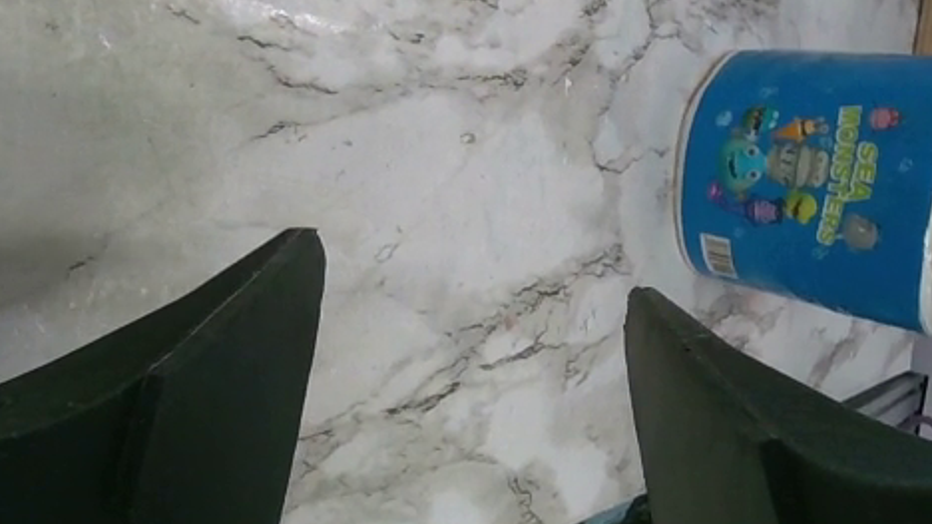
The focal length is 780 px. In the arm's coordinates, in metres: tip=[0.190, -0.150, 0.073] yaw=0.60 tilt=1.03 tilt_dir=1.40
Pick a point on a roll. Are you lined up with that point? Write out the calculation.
Roll: at (831, 188)
Spot straight below the gripper: (272, 250)
Gap right in the image ~ 0.195 m
Gap up in the image ~ -0.005 m (measured in the arm's xy plane; from this camera angle, the point appears above the landing spot)
Image right, in the arm's axes = (cos(yaw), sin(yaw)) = (cos(0.60), sin(0.60)) = (0.825, 0.565)
Image up, in the arm's axes = (-sin(yaw), cos(yaw)) = (-0.565, 0.825)
Move = gap right * image right + gap up * image up = 0.195 * (0.825, 0.565) + (-0.005) * (-0.565, 0.825) = (0.164, 0.106) m
New position = tip + move = (0.190, -0.150) + (0.164, 0.106) = (0.354, -0.044) m
Length of the move = sqrt(0.164**2 + 0.106**2) = 0.195 m
Lined up (within 0.02 m)? 0.195 >= 0.02, so no
